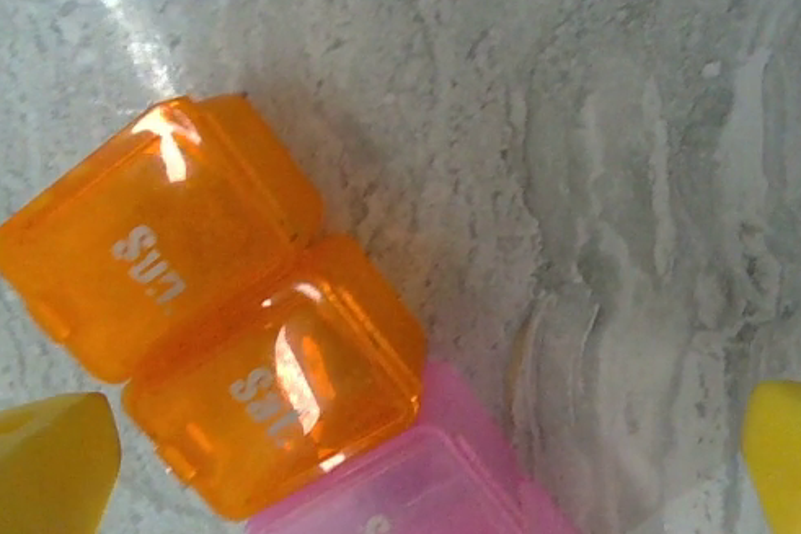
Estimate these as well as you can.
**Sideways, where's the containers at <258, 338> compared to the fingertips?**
Left: 25 millimeters

